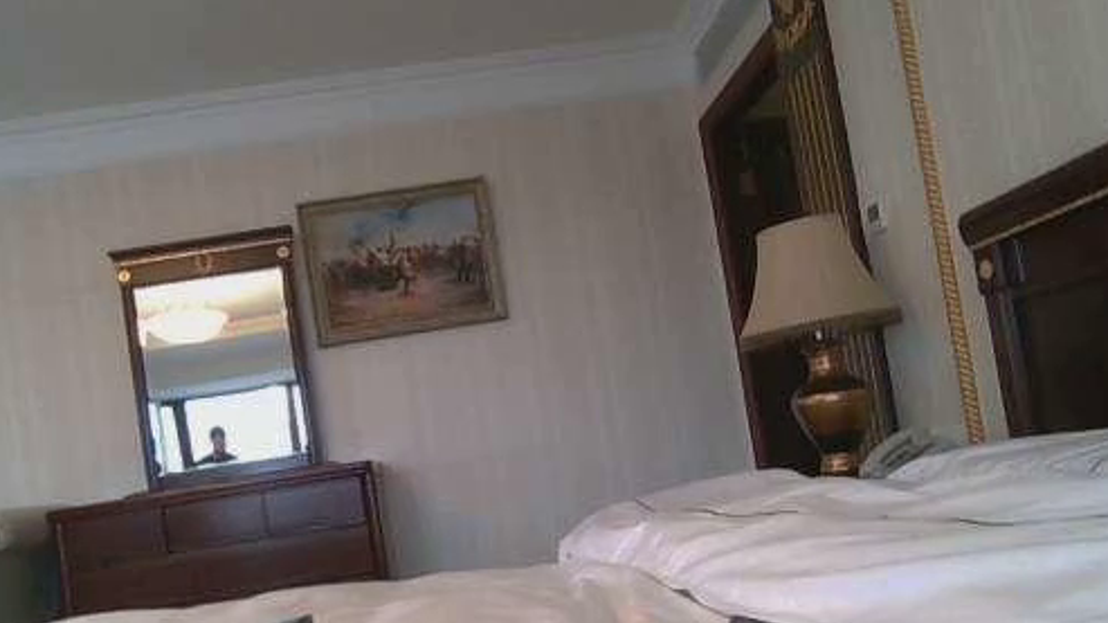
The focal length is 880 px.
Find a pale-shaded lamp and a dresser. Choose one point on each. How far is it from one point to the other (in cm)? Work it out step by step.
Pale-shaded lamp: pixel (814, 295), depth ≈ 229.6 cm
Dresser: pixel (291, 527), depth ≈ 312.9 cm
Gap across the image ≈ 169.7 cm
Depth gap = 312.9 - 229.6 = 83.3 cm
Distance = √(gap across the image² + depth gap²) = √(169.7² + 83.3²) = 189.0 cm
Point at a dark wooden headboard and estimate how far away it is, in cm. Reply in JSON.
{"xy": [1093, 255], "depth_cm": 164.3}
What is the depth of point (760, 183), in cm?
360.1
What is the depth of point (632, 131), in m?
3.741
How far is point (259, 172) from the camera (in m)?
3.646
